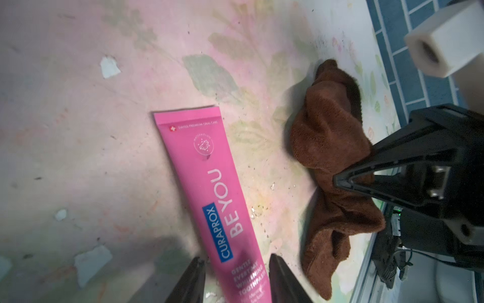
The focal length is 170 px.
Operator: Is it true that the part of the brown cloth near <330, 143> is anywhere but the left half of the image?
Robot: Yes
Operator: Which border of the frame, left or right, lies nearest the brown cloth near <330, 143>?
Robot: Right
